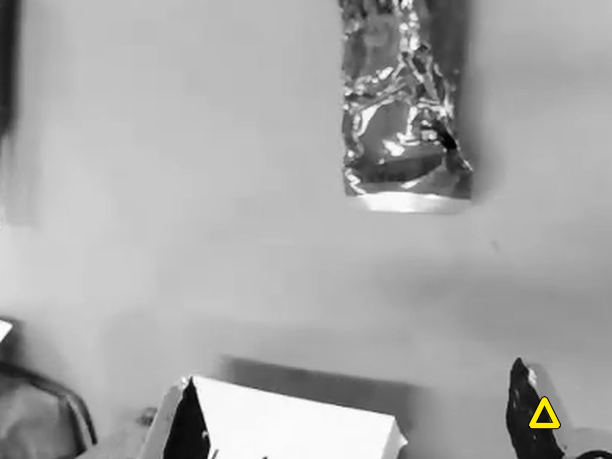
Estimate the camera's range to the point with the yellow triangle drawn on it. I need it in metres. Approx. 0.113 m
